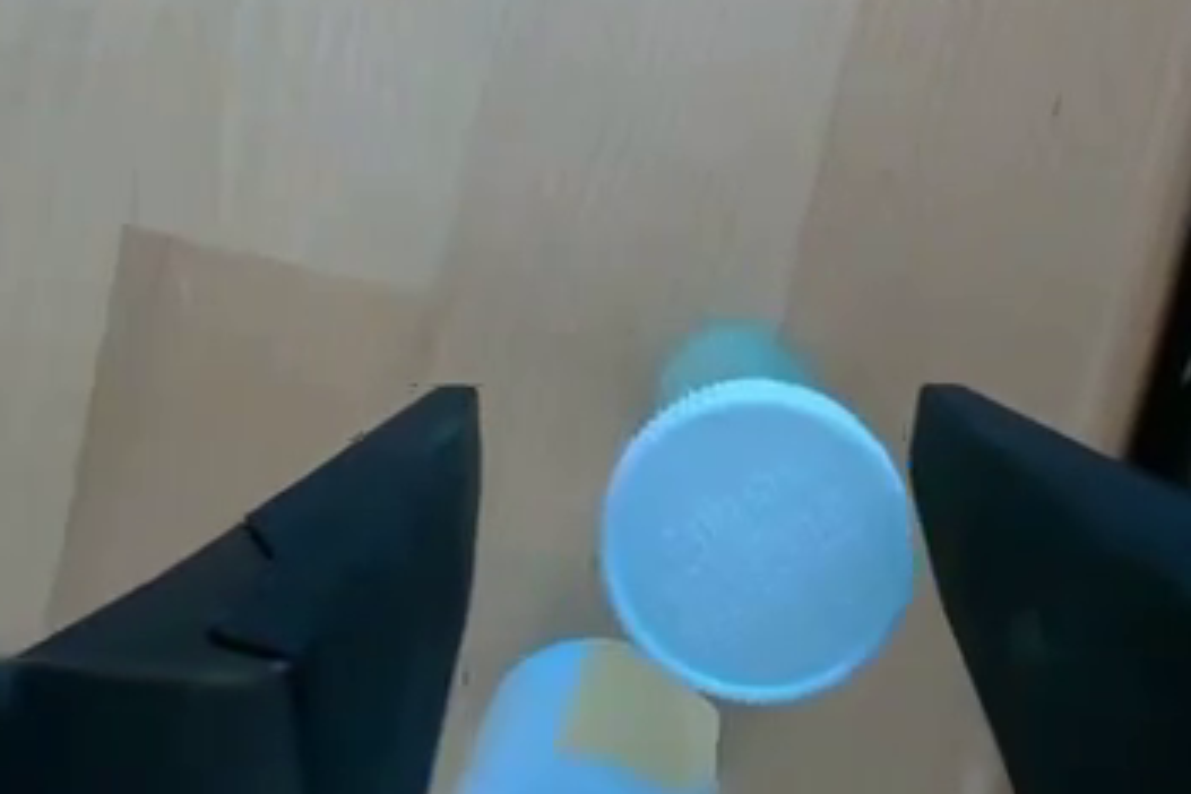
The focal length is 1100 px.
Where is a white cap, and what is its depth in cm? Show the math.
Pixel: (758, 514)
Endpoints: (758, 381), (758, 700)
Apparent size = 700 - 381 = 319 px
True size ≈ 2.6 cm
Distance from the camera = focal length · true size / apparent size = 1100 · 2.6 / 319 = 9.0 cm
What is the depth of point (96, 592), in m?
0.161
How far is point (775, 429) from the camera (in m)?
0.090
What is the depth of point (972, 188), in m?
0.148
